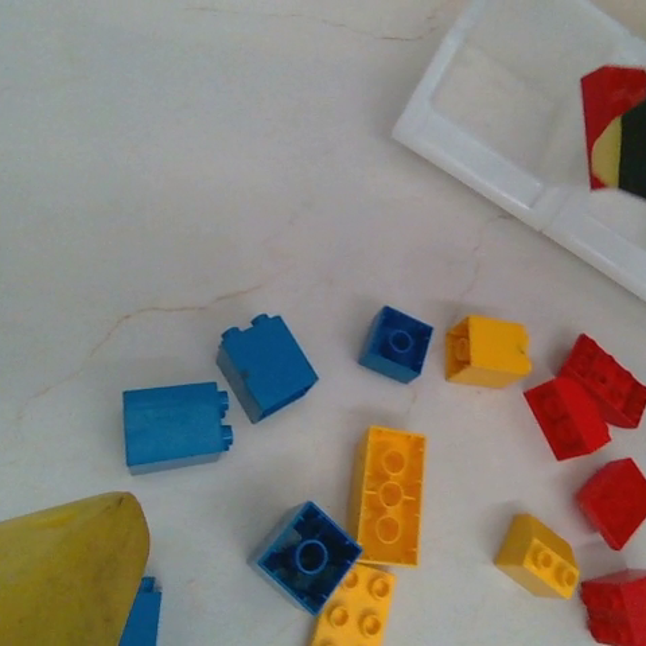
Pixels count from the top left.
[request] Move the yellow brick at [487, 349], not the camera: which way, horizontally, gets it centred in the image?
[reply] Left.
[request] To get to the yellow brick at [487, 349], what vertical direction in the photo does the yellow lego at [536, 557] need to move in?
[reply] Up.
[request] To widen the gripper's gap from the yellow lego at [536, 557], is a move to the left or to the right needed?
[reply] Left.
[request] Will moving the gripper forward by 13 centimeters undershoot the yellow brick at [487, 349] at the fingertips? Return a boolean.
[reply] True
